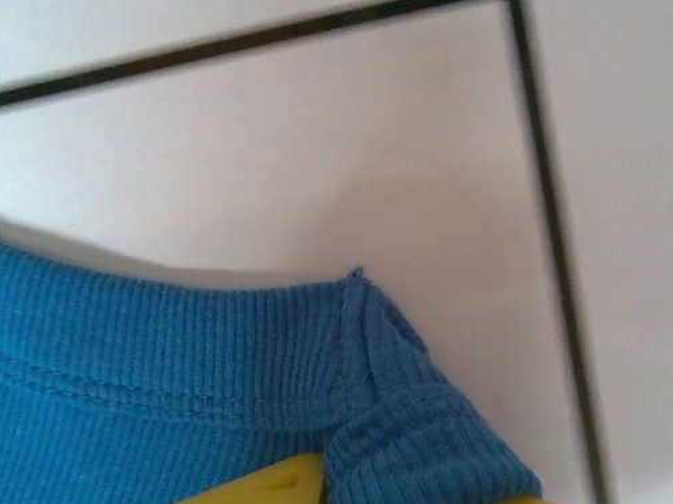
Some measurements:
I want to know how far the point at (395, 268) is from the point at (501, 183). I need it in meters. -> 0.023m
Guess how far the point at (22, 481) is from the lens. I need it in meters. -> 0.095m
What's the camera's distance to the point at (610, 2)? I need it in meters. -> 0.089m
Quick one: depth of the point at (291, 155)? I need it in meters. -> 0.093m
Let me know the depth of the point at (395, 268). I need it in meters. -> 0.092m
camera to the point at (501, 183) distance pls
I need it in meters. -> 0.091m
